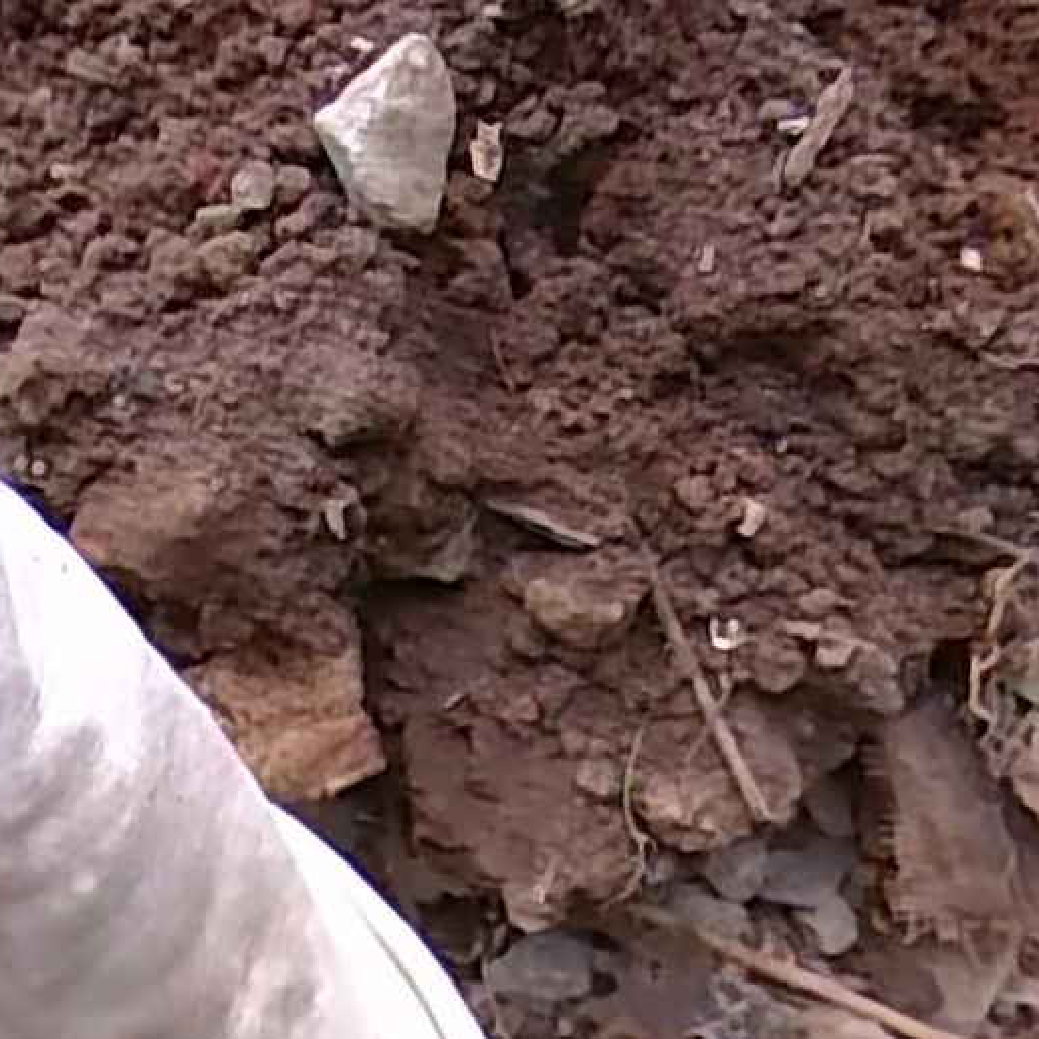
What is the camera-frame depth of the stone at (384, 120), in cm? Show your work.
Edge pixels: (405, 34), (405, 233)
Physical size across the view ≈ 5.5 cm
Size in the image = 233 − 34 = 199 px
Focal length ≈ 1460 px
Depth = focal length × physical size / size in the image = 1460 × 5.5 / 199 = 40.4 cm
